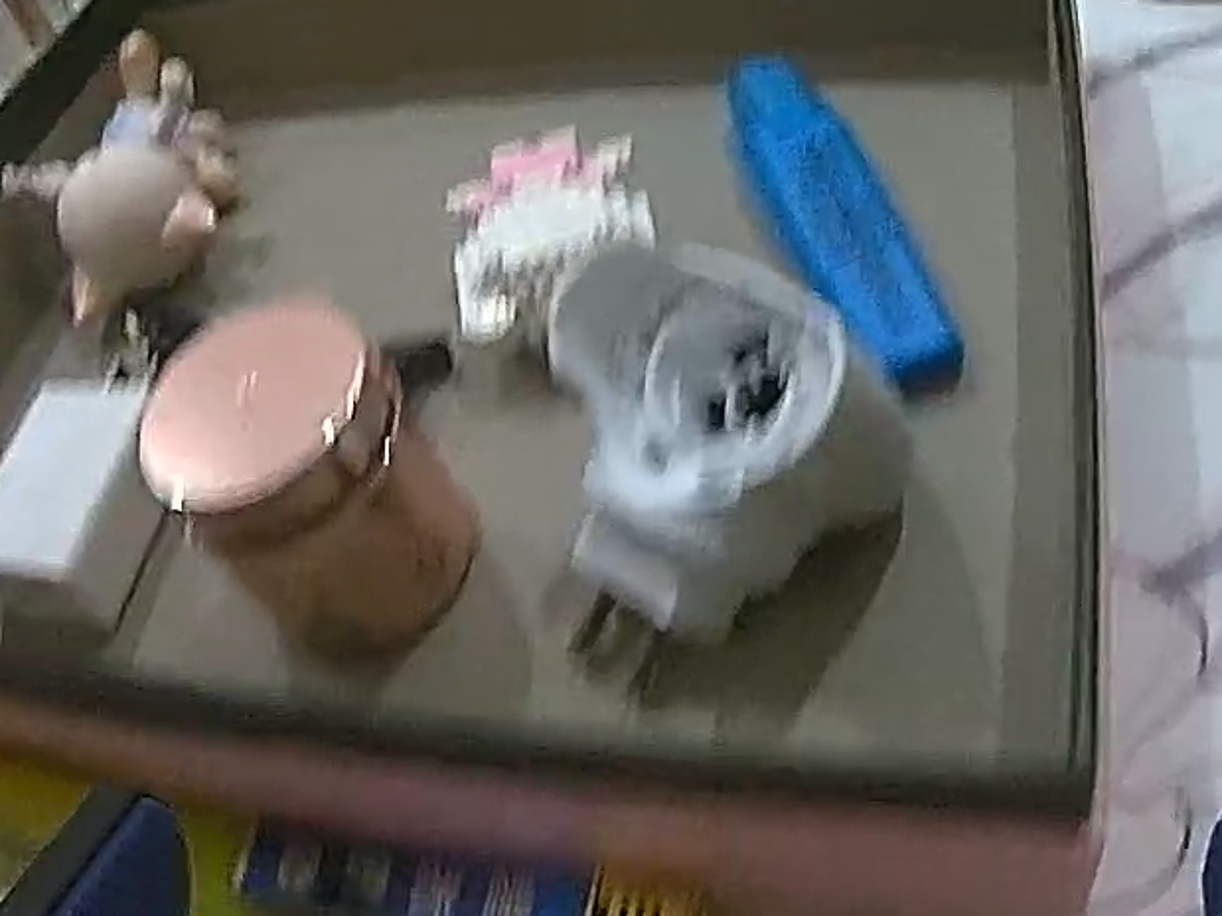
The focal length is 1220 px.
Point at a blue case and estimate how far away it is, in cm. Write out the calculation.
Position in the image: (814, 186)
Endpoints: (787, 257), (893, 196)
Size in the image = √((893 - 787)² + (257 - 196)²) = 122 px
Actual size ≈ 2.7 cm
Distance from the camera = focal length · actual size / size in the image = 1220 · 2.7 / 122 = 27.0 cm
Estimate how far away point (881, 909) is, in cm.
16.8
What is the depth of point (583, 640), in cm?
21.5
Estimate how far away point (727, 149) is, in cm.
30.1
